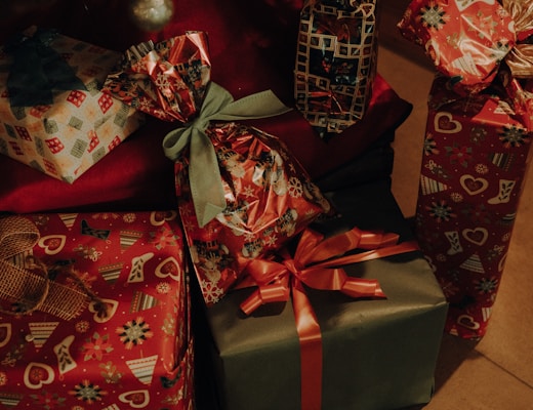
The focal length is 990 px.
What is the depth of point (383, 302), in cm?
118.5
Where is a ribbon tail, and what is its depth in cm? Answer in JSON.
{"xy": [205, 179], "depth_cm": 117.1}
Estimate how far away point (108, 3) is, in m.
1.34
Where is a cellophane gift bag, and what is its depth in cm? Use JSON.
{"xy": [219, 161], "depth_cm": 119.5}
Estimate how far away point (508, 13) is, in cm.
113.7
